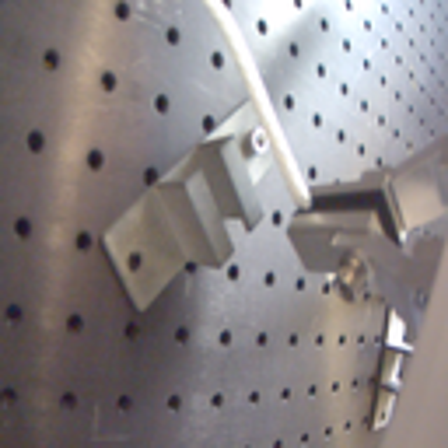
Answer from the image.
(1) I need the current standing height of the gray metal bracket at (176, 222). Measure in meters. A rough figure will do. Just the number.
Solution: 0.03
